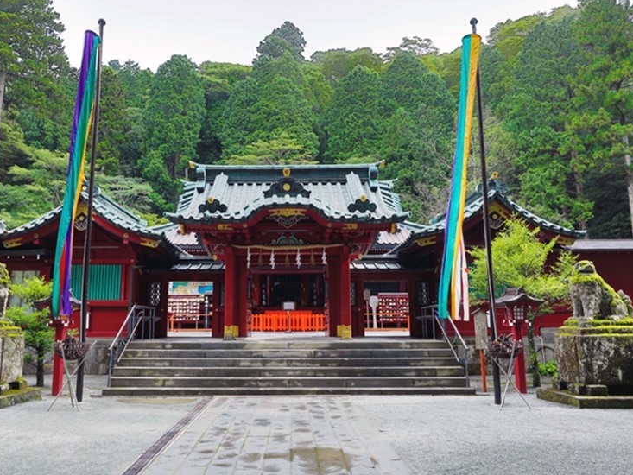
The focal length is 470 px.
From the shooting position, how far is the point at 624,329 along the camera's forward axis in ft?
25.8

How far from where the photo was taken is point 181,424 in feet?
21.2

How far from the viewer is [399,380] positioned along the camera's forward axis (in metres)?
10.2

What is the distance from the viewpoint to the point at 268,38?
53737 mm

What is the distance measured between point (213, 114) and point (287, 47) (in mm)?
15243

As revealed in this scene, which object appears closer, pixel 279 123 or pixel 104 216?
pixel 104 216

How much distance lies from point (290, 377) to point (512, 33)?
167 ft

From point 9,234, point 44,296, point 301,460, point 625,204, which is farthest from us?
point 625,204

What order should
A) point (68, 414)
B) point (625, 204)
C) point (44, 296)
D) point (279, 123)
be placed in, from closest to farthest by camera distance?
point (68, 414), point (44, 296), point (625, 204), point (279, 123)

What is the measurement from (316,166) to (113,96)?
77.4 feet

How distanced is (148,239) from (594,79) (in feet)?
91.1

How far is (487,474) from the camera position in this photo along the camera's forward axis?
14.1ft

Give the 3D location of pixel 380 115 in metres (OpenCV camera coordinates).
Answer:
(5.08, -9.81, 38.19)

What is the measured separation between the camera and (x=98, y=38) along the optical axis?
9192mm

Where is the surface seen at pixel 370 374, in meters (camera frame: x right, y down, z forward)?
(1.19, 3.02, 10.46)

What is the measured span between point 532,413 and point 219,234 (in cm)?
867

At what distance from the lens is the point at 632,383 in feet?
25.4

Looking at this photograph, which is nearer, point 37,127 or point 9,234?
point 9,234

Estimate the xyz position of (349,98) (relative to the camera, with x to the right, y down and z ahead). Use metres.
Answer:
(2.64, -11.36, 38.87)

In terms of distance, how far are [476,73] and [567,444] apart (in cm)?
656

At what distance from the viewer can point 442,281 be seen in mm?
9427

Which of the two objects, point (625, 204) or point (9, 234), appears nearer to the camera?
point (9, 234)

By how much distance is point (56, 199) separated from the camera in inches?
1077
